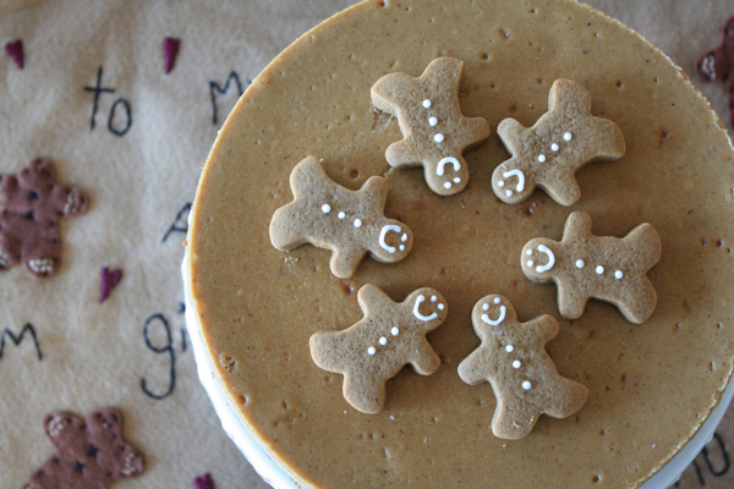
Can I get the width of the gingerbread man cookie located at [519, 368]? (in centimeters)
3.9 cm
